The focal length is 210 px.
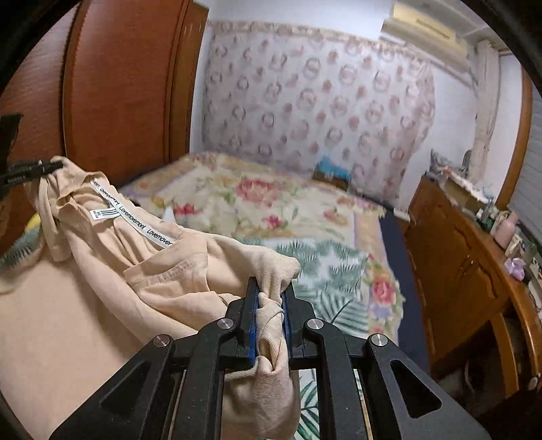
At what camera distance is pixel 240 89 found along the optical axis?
174.9cm

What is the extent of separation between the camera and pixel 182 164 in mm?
1191

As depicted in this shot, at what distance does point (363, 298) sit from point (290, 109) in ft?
5.752

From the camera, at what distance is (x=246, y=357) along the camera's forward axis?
6.3cm

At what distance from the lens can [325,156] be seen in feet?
6.188

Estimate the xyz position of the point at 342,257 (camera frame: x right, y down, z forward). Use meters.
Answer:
(0.270, 0.106, 0.773)

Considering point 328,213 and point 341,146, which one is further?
point 341,146

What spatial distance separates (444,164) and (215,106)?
2.320m

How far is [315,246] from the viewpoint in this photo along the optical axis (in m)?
0.784

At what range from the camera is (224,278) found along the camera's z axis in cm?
12.8

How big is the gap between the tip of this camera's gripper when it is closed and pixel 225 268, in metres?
0.034

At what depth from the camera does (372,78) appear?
1.337 metres

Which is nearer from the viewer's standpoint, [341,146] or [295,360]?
[295,360]

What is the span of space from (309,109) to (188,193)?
4.587 feet

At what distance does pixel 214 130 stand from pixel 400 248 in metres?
2.087

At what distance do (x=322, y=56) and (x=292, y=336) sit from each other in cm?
210.0

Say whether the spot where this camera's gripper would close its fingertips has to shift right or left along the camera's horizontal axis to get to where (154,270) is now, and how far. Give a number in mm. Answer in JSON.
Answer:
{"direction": "left", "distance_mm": 83}

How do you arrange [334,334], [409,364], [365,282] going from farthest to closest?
[365,282], [334,334], [409,364]

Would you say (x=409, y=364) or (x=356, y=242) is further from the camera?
(x=356, y=242)

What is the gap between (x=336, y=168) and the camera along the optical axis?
1.827 metres

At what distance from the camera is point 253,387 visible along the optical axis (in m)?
0.065

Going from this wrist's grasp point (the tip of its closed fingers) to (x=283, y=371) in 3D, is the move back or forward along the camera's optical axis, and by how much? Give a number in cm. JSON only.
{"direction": "back", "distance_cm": 6.2}

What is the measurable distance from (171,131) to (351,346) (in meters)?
1.506

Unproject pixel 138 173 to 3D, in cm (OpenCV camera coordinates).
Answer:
(-79.6, -33.7, 103.6)

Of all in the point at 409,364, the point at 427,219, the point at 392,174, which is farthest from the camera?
the point at 392,174

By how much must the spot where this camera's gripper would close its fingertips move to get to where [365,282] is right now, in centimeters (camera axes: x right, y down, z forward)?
(34.3, 15.8, 58.4)

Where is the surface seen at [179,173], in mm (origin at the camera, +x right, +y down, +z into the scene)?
(-528, -319, 1090)
